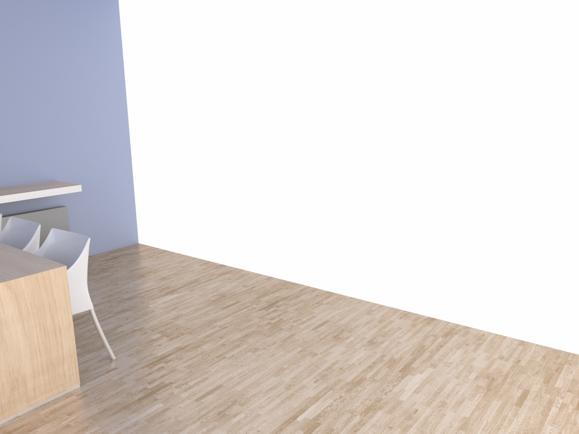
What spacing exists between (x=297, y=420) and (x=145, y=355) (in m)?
1.19

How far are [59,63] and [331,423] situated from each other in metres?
4.22

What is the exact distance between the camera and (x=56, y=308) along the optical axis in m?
2.66

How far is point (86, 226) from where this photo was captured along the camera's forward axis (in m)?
5.28

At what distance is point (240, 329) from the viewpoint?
3.52 metres

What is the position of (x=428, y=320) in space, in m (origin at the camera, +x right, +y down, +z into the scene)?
(1.01, 0.75, 3.63)

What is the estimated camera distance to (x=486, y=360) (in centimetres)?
305

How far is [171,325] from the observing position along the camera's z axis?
3.60 metres

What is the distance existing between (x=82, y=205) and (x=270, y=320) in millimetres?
2687

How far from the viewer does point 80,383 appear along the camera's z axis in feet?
9.38

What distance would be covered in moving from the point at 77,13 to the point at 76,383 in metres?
3.73

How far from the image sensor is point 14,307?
2487 mm

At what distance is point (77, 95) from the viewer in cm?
502

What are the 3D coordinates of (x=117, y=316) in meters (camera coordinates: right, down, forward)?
(-1.30, 0.75, 3.79)

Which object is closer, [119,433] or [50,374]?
[119,433]

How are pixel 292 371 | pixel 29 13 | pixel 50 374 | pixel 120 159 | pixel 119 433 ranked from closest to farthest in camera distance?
pixel 119 433 < pixel 50 374 < pixel 292 371 < pixel 29 13 < pixel 120 159

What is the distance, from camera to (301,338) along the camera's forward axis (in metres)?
3.37

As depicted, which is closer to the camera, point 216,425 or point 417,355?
point 216,425

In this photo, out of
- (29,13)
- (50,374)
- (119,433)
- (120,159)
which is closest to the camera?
(119,433)

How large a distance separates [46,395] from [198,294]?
1.64 m

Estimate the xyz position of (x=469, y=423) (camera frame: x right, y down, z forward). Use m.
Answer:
(0.88, 1.01, 2.45)

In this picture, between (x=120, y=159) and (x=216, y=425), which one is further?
(x=120, y=159)

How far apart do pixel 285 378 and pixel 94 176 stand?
3.42 meters
